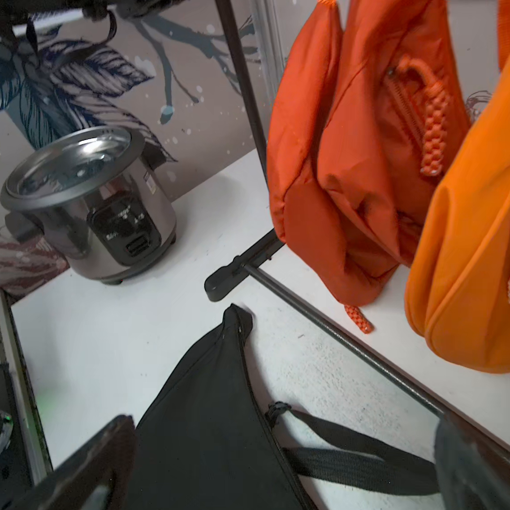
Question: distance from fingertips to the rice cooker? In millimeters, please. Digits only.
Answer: 415

